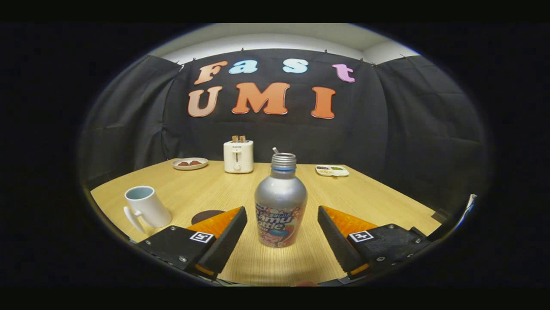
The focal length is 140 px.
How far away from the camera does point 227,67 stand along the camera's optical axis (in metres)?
0.859

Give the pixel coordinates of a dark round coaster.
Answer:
(207,215)

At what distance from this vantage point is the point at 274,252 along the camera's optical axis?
0.182 m

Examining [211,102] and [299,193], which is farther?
[211,102]

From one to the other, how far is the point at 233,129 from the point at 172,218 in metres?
0.797

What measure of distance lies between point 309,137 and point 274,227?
0.786 meters

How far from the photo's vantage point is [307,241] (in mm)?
213

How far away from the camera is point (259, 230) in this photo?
19.5cm

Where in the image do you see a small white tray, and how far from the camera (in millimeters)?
(331,170), 682 millimeters

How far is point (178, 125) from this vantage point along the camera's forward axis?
3.095 ft

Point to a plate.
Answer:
(189,163)

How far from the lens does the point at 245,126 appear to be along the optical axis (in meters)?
0.905

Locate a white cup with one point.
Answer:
(146,207)

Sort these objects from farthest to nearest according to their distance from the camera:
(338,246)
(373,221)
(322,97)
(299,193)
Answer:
(322,97)
(373,221)
(299,193)
(338,246)

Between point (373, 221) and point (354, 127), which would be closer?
point (373, 221)

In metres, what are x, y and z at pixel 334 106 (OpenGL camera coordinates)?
(0.383, 0.407, -0.847)

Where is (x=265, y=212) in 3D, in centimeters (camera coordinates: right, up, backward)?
(-1.9, -8.6, -17.3)

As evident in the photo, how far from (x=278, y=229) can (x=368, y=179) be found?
583 mm

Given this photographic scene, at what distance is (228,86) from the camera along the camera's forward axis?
87.9 centimetres

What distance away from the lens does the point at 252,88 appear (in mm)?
869

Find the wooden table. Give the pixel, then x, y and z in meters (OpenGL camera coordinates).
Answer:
(378, 193), at (0.372, -0.158, -0.400)

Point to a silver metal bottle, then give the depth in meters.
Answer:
[280, 201], 0.164 meters

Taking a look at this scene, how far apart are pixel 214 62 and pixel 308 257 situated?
4.981ft
